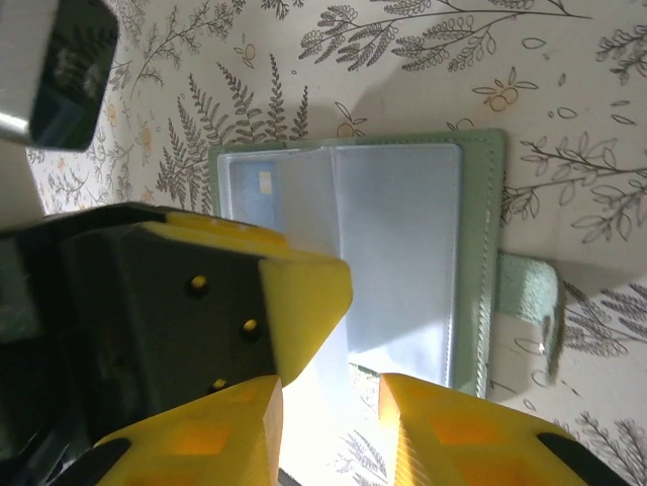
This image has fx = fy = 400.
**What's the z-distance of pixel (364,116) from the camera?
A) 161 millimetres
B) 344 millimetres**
A) 161 millimetres

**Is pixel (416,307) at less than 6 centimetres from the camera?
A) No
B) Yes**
A) No

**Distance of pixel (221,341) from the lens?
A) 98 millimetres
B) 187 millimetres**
A) 98 millimetres

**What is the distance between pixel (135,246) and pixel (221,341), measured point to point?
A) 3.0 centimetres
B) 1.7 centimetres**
A) 3.0 centimetres

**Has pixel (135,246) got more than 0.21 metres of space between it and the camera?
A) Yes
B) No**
B) No

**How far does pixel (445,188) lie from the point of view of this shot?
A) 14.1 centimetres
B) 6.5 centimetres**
A) 14.1 centimetres

